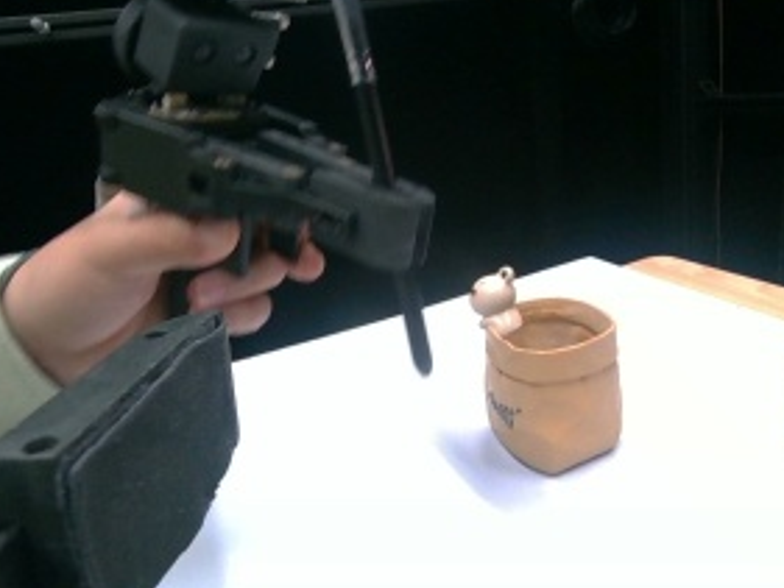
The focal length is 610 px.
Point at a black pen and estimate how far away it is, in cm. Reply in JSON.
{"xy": [372, 112], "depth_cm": 19.8}
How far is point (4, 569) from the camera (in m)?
0.05
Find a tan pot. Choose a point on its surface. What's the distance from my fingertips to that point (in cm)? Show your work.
Where the fingertips would meet: at (503, 339), depth ≈ 11.2 cm
Tan pot: at (551, 383), depth ≈ 31.3 cm
Ahead = object depth - fingertip depth = 31.3 - 11.2 = 20.1 cm
Right of the fingertips ≈ 4.1 cm
Down from the fingertips ≈ 3.8 cm
Straight-line distance = √(ahead² + right² + down²) = √(20.1² + 4.1² + 3.8²) = 20.9 cm
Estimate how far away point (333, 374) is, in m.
0.48
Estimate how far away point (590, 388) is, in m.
0.32
